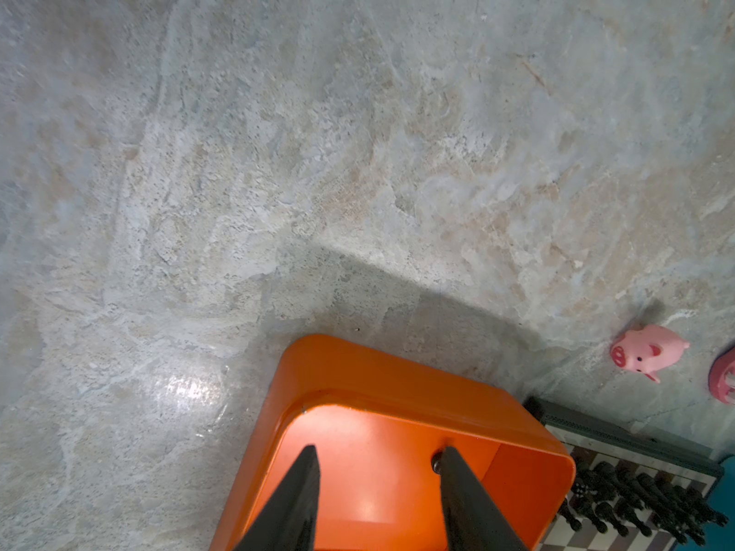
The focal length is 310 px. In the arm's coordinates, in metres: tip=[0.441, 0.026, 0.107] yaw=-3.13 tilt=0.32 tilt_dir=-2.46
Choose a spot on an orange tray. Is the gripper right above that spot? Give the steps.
Orange tray: pixel (380, 410)
Where the gripper would land: (334, 328)
Offset right in the picture ≈ 0.013 m
Offset up in the picture ≈ -0.013 m
Picture right, in the arm's axes = (cos(yaw), sin(yaw)) = (cos(-3.13), sin(-3.13)) = (-1.000, -0.012)
Picture up, in the arm's axes = (-sin(yaw), cos(yaw)) = (0.012, -1.000)
Move = offset right * picture right + offset up * picture up = 0.013 * (-1.000, -0.012) + (-0.013) * (0.012, -1.000) = (-0.013, 0.013) m
Target = tip + move = (0.441, 0.026) + (-0.013, 0.013) = (0.428, 0.039) m
Length of the move = sqrt((-0.013)^2 + 0.013^2) = 0.018 m
Lined up (within 0.02 m)? 0.018 < 0.02, so yes
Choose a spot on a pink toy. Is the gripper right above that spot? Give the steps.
Pink toy: pixel (647, 351)
Where the gripper would land: (334, 328)
Offset right in the picture ≈ 0.233 m
Offset up in the picture ≈ -0.034 m
Picture right, in the arm's axes = (cos(yaw), sin(yaw)) = (cos(-3.13), sin(-3.13)) = (-1.000, -0.012)
Picture up, in the arm's axes = (-sin(yaw), cos(yaw)) = (0.012, -1.000)
Move = offset right * picture right + offset up * picture up = 0.233 * (-1.000, -0.012) + (-0.034) * (0.012, -1.000) = (-0.233, 0.031) m
Target = tip + move = (0.441, 0.026) + (-0.233, 0.031) = (0.208, 0.057) m
Length of the move = sqrt((-0.233)^2 + 0.031^2) = 0.235 m
Lined up (within 0.02 m)? 0.235 >= 0.02, so no
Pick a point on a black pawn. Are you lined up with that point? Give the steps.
Black pawn: pixel (619, 529)
Where the gripper would land: (334, 328)
Offset right in the picture ≈ 0.237 m
Offset up in the picture ≈ -0.190 m
Picture right, in the arm's axes = (cos(yaw), sin(yaw)) = (cos(-3.13), sin(-3.13)) = (-1.000, -0.012)
Picture up, in the arm's axes = (-sin(yaw), cos(yaw)) = (0.012, -1.000)
Move = offset right * picture right + offset up * picture up = 0.237 * (-1.000, -0.012) + (-0.190) * (0.012, -1.000) = (-0.239, 0.187) m
Target = tip + move = (0.441, 0.026) + (-0.239, 0.187) = (0.202, 0.213) m
Length of the move = sqrt((-0.239)^2 + 0.187^2) = 0.303 m
Lined up (within 0.02 m)? 0.303 >= 0.02, so no
